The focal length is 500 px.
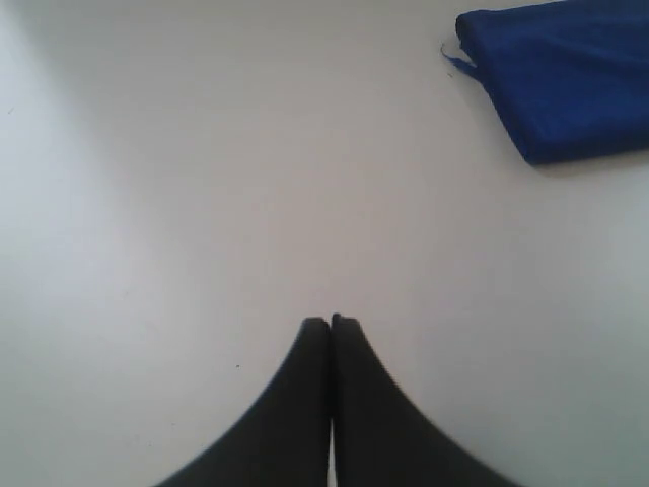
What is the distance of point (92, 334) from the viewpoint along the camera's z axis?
267 mm

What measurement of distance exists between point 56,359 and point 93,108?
241 mm

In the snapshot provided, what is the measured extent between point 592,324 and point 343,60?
11.42 inches

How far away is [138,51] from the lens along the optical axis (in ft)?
1.593

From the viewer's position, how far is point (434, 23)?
453 millimetres

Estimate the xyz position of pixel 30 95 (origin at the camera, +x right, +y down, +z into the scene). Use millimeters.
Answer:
(-260, -111, 449)

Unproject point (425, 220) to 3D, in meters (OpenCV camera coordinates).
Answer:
(0.061, 0.000, 0.296)

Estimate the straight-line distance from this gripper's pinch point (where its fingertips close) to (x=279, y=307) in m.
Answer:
0.148

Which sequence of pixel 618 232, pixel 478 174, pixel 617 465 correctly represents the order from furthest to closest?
pixel 478 174
pixel 618 232
pixel 617 465

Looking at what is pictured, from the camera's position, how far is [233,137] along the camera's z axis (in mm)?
374

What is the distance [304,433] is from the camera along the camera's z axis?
0.234 feet

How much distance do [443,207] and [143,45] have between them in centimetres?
35.4

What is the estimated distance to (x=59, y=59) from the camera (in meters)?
0.492

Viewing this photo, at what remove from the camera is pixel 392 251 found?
0.282m

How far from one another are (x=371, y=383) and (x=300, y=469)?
26mm

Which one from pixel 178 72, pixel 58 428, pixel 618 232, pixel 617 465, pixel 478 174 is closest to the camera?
pixel 617 465

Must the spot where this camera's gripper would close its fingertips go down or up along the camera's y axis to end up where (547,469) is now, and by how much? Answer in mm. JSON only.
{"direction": "down", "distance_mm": 66}

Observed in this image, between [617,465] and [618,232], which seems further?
[618,232]

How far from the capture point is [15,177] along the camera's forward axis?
369 mm

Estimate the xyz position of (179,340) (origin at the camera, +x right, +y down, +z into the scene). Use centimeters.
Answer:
(-7.4, 6.1, 25.8)

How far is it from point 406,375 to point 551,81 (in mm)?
240

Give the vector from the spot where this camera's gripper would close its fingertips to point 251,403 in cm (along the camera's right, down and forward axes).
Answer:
(-3.4, 5.2, 11.1)

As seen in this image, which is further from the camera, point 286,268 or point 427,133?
point 427,133

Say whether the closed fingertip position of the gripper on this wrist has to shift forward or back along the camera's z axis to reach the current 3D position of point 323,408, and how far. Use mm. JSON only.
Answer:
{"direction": "back", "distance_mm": 36}

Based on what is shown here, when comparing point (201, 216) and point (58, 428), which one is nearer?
point (58, 428)

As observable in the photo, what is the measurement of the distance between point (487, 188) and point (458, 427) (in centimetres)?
15.0

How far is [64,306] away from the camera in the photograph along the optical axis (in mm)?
282
